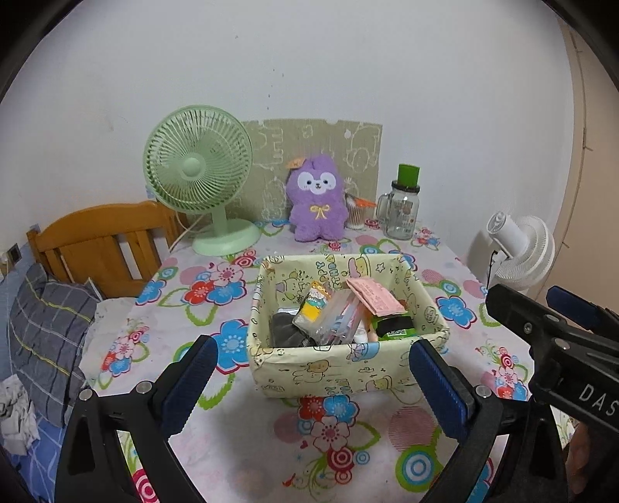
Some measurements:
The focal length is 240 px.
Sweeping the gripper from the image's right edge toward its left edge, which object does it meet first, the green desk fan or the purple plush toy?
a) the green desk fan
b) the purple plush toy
b
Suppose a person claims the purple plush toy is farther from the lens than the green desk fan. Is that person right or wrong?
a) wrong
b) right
b
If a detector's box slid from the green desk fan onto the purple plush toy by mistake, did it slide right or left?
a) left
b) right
b
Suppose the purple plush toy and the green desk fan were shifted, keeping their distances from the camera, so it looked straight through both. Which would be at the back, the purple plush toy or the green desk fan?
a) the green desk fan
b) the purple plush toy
b
